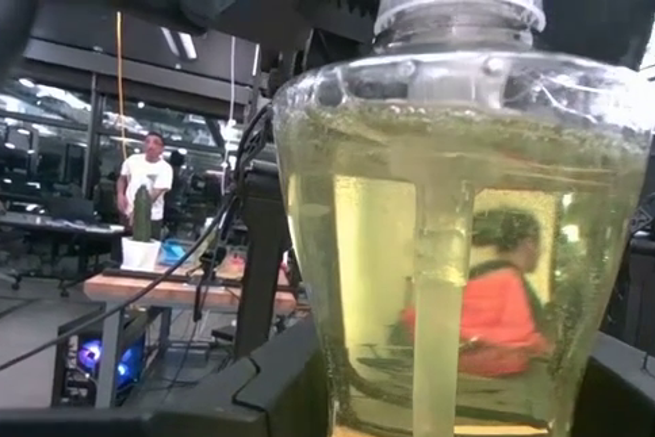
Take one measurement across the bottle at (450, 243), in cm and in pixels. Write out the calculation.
Real size ≈ 5.5 cm
Endpoints: (295, 243), (624, 243)
Apparent size = 624 - 295 = 329 px
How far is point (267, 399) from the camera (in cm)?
6.1
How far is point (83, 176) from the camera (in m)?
3.660
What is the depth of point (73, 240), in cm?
338.8
